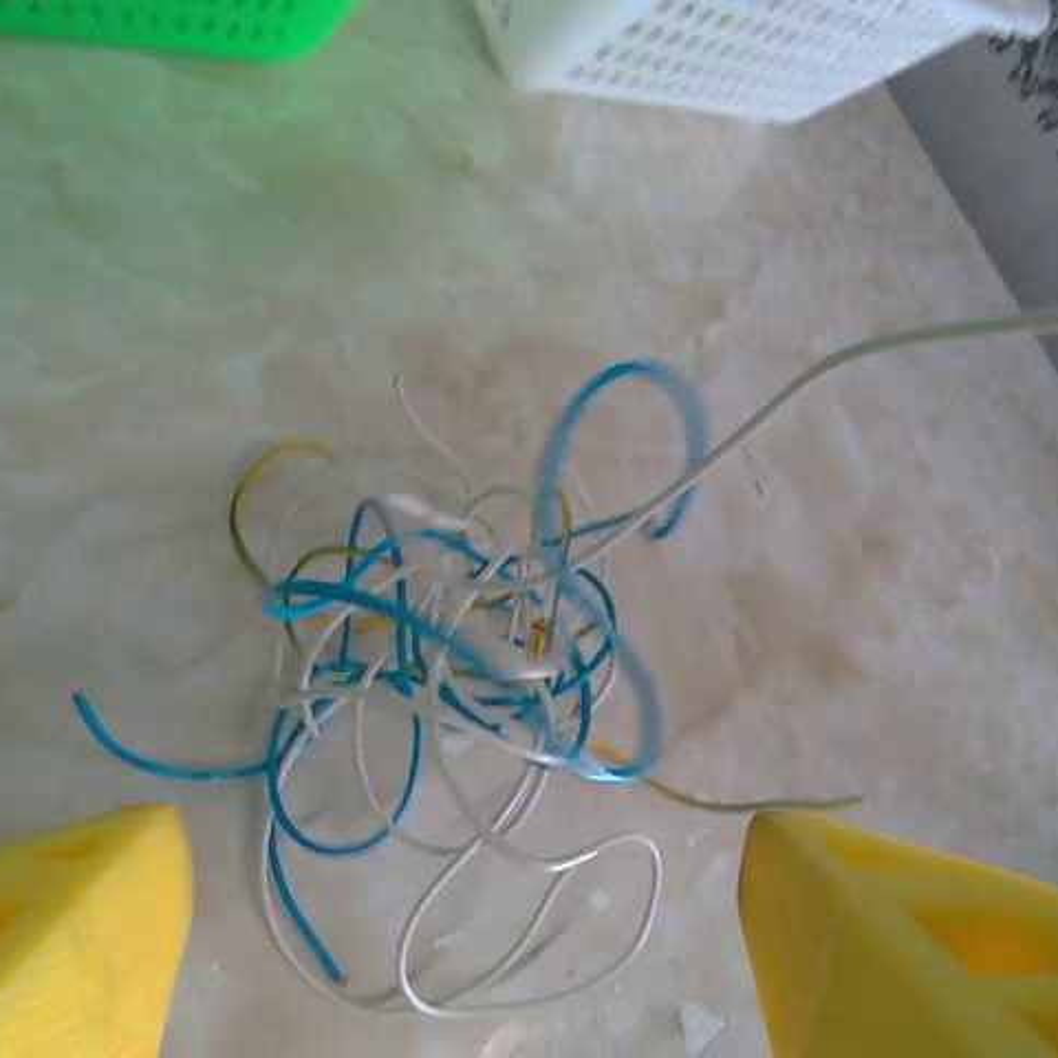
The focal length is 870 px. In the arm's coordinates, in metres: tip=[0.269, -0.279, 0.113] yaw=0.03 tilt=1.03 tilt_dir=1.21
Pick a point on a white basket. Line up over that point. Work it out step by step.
White basket: at (761, 60)
Spot straight below the gripper: (190, 899)
Offset right in the picture: about 0.157 m
Offset up in the picture: about 0.301 m
Picture right, in the arm's axes = (cos(yaw), sin(yaw)) = (cos(0.03), sin(0.03)) = (1.000, 0.030)
Picture up, in the arm's axes = (-sin(yaw), cos(yaw)) = (-0.030, 1.000)
Move = offset right * picture right + offset up * picture up = 0.157 * (1.000, 0.030) + 0.301 * (-0.030, 1.000) = (0.148, 0.306) m
New position = tip + move = (0.269, -0.279) + (0.148, 0.306) = (0.417, 0.027) m
Length of the move = sqrt(0.148^2 + 0.306^2) = 0.340 m
Lined up before the move (within 0.02 m)? 0.340 >= 0.02, so no
